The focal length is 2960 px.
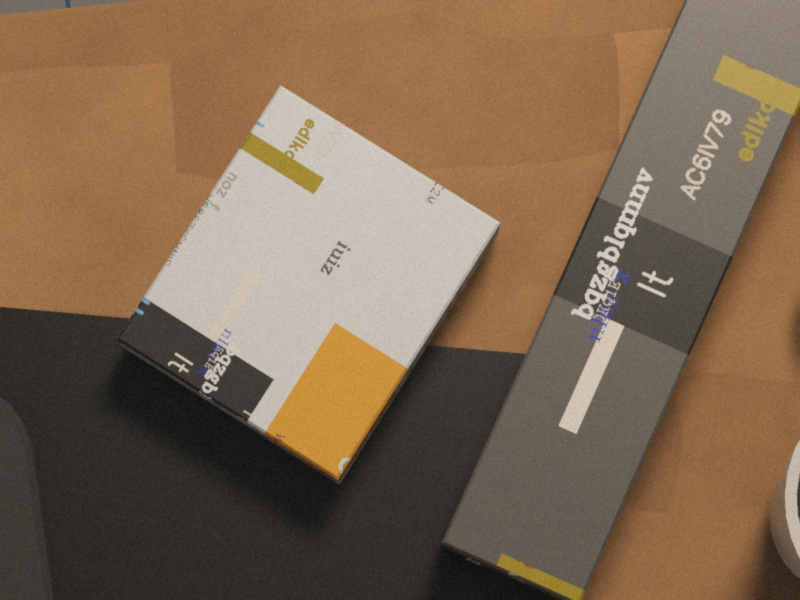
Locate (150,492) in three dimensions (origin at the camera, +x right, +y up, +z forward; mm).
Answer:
(-73, -57, 868)

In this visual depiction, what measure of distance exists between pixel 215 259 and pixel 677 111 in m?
0.139

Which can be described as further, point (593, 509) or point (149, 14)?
point (149, 14)

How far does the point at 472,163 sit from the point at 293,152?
60 millimetres

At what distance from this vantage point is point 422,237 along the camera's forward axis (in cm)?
84.8

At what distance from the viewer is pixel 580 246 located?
837mm

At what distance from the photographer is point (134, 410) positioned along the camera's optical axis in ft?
2.856

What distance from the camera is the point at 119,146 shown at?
2.891 feet

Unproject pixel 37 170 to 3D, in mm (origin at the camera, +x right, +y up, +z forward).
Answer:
(-108, 39, 880)

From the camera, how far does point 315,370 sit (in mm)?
844

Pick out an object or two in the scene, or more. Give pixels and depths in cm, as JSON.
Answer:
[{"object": "box", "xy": [309, 284], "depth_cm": 84.7}]

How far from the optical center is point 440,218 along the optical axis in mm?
849

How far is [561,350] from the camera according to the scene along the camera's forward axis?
83.3 cm

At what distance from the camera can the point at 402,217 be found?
0.849 meters

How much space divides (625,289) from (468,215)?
51 millimetres

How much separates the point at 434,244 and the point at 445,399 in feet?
0.166
